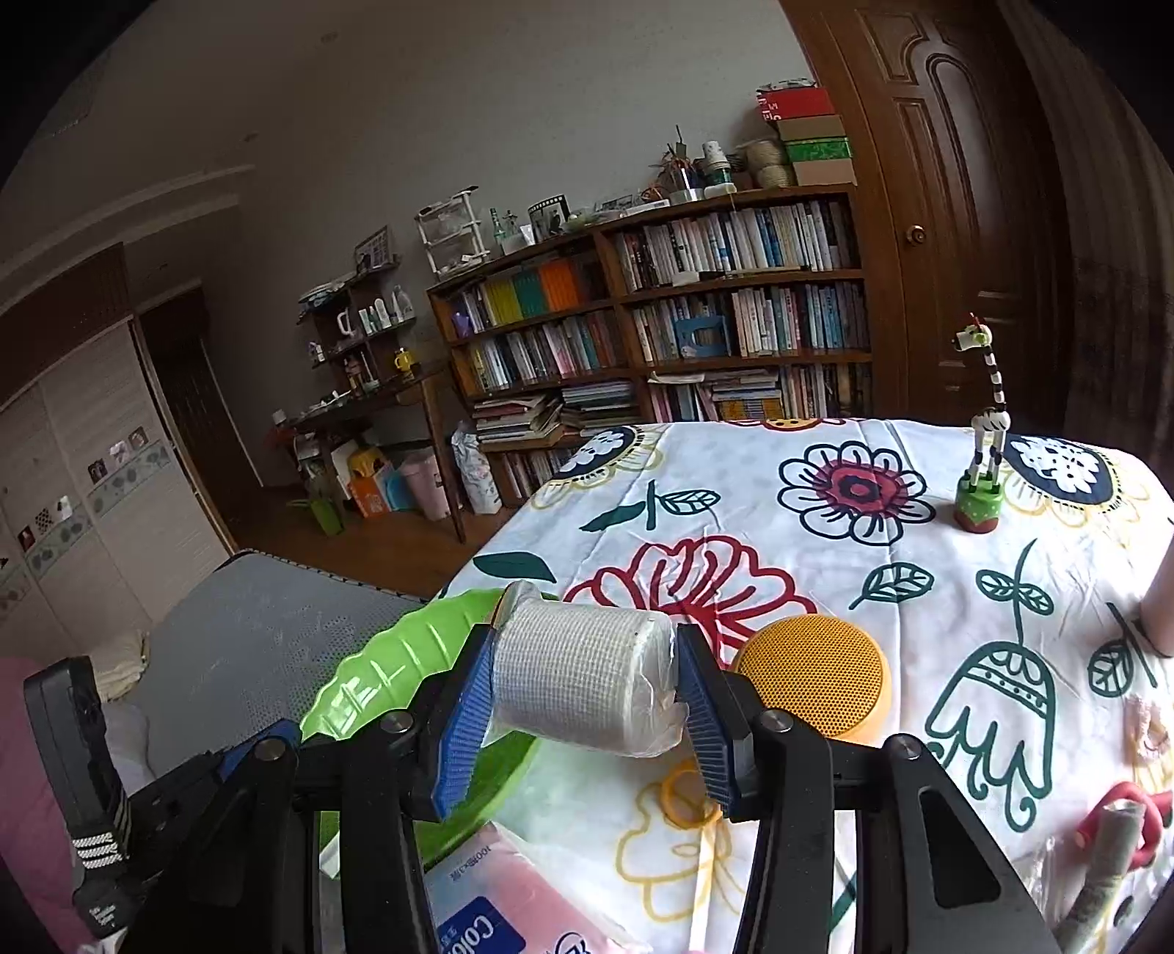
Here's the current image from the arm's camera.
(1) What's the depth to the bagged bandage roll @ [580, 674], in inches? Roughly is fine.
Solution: 4 inches.
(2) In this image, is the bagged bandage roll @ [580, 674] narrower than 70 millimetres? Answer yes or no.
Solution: yes
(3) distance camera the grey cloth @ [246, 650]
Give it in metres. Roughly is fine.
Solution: Approximately 0.96 metres.
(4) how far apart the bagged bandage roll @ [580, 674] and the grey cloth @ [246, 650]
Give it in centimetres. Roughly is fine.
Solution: ~134 centimetres
